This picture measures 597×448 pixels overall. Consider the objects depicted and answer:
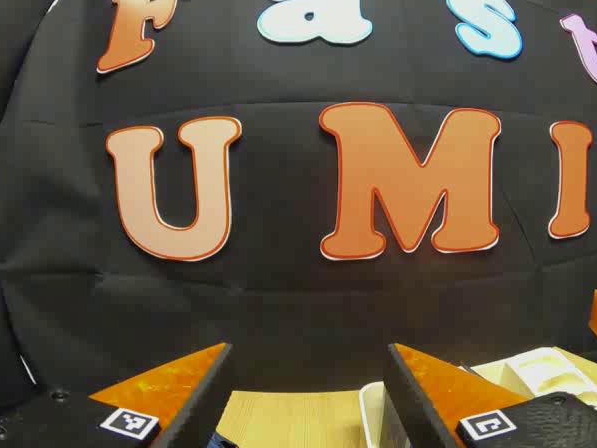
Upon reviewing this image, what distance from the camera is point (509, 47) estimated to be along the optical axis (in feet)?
1.72

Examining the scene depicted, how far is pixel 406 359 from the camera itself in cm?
12.9

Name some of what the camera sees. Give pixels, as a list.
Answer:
- table (300,443)

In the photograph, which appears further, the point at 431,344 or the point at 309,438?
the point at 431,344

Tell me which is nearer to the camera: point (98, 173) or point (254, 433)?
point (254, 433)

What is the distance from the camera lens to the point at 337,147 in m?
0.58

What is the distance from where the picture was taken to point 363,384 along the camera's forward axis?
682 mm

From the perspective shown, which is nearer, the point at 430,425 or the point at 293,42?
the point at 430,425

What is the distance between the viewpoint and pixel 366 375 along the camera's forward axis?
676 mm

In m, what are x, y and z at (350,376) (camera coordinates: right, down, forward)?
(0.120, 0.416, 0.679)

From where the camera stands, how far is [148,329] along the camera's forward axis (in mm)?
677

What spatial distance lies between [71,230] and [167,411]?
72.7cm

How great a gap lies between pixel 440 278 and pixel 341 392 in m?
0.39

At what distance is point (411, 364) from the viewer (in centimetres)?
12.4

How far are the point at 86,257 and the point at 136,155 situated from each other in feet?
1.00

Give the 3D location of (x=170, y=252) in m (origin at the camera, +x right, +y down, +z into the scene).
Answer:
(-0.273, 0.072, 0.642)

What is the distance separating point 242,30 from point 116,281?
70.8 centimetres

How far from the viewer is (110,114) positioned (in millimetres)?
606
